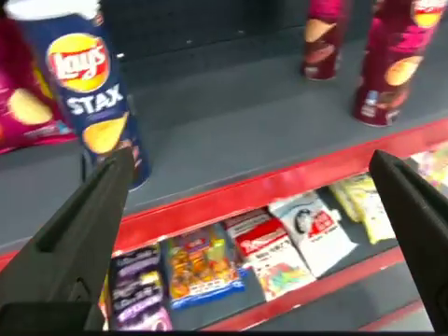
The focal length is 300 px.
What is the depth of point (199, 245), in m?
0.73
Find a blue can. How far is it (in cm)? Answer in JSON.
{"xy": [60, 23], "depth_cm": 23.4}
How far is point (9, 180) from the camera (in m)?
0.40
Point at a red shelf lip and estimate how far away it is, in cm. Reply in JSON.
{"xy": [248, 318], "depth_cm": 66.0}
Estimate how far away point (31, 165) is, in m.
0.41
